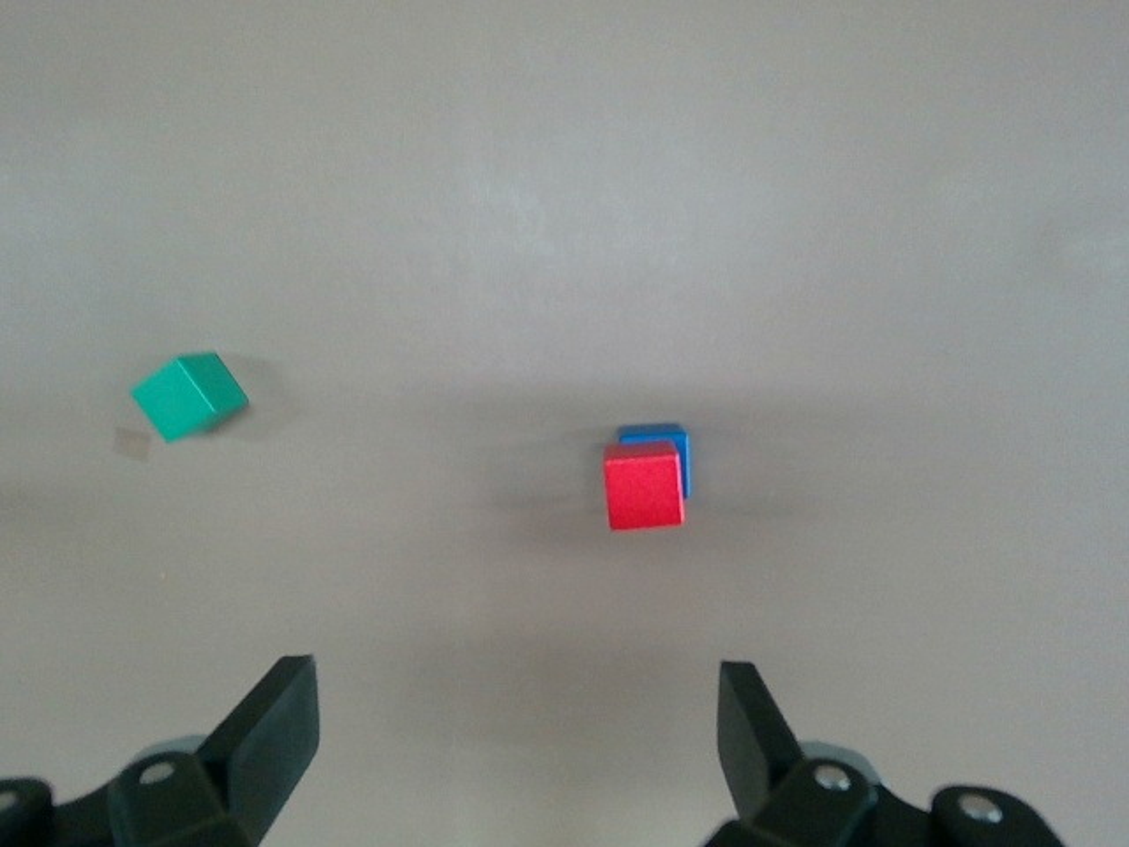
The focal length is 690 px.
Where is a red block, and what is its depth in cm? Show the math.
Pixel: (641, 472)
Opposite edges: (605, 488), (679, 481)
Apparent size = √((679 - 605)² + (488 - 481)²) = 74 px
Real size ≈ 4.8 cm
Distance = focal length · real size / apparent size = 690 · 4.8 / 74 = 44.8 cm
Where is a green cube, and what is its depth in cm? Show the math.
Pixel: (194, 392)
Opposite edges: (153, 422), (226, 370)
Apparent size = √((226 - 153)² + (422 - 370)²) = 90 px
Real size ≈ 6.5 cm
Distance = focal length · real size / apparent size = 690 · 6.5 / 90 = 49.8 cm
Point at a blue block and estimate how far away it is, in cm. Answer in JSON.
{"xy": [641, 433], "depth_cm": 50.4}
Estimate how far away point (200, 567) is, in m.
0.582
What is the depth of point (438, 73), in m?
0.500
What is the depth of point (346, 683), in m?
0.595
